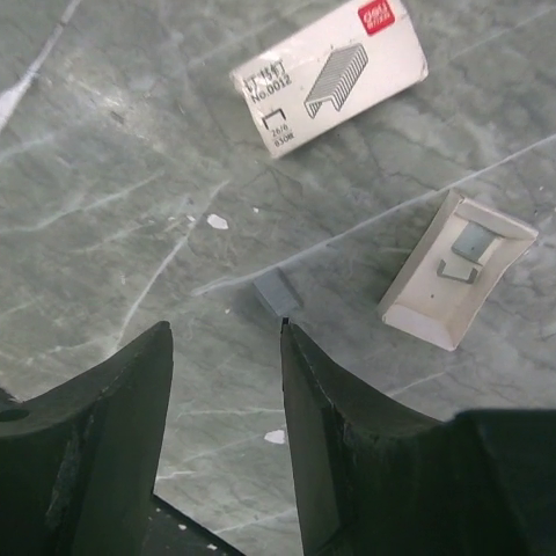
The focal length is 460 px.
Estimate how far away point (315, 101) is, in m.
0.14
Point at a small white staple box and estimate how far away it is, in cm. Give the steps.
Position in the image: (357, 57)
Opposite edges: (251, 113), (411, 26)
Span in pixels = sqrt((411 - 251)**2 + (113 - 26)**2) = 182 px
Physical span ~ 5.2 cm
Distance = focal length * physical span / span in pixels = 460 * 5.2 / 182 = 13.1 cm
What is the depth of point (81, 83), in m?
0.16
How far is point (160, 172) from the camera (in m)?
0.17
